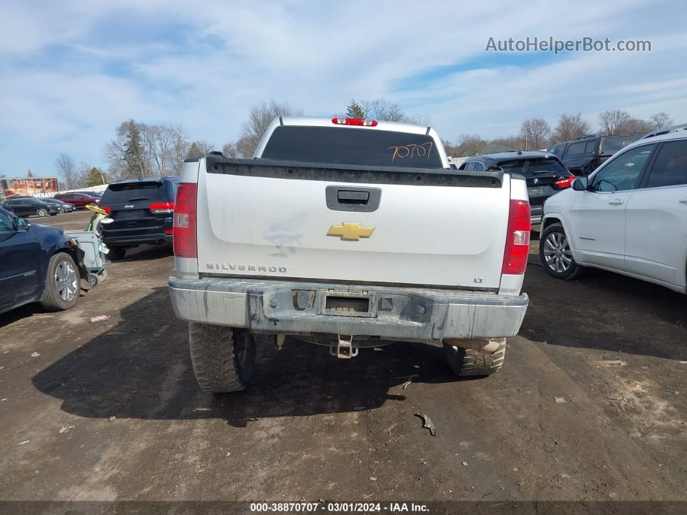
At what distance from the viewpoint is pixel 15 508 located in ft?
8.16

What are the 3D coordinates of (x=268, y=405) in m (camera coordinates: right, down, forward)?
(-0.57, 1.12, 3.49)

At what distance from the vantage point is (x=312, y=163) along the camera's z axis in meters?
2.76

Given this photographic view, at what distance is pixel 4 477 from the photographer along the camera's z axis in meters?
2.78

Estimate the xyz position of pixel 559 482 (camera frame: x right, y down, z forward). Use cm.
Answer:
(120, 126, 256)

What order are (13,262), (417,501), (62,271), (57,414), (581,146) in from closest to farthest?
(417,501)
(57,414)
(13,262)
(62,271)
(581,146)

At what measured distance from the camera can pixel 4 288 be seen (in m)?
5.18

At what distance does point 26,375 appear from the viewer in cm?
432

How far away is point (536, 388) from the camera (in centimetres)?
365

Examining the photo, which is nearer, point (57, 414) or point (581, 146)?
point (57, 414)

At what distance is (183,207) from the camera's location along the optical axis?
2.76 meters

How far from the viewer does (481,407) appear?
3405 mm

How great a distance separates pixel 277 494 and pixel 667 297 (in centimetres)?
539

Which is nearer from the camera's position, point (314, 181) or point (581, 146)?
point (314, 181)

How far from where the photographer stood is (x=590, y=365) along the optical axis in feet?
13.1

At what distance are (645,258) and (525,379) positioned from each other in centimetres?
224

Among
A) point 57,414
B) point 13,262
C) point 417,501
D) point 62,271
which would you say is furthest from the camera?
point 62,271

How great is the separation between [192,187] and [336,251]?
0.95 metres

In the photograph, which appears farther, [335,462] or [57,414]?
[57,414]

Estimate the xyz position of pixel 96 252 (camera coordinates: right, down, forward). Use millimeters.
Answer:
(-4104, -76, 7617)

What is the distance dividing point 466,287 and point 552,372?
168 centimetres

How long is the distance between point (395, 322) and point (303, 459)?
1.03 meters

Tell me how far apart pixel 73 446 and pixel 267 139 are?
2858mm
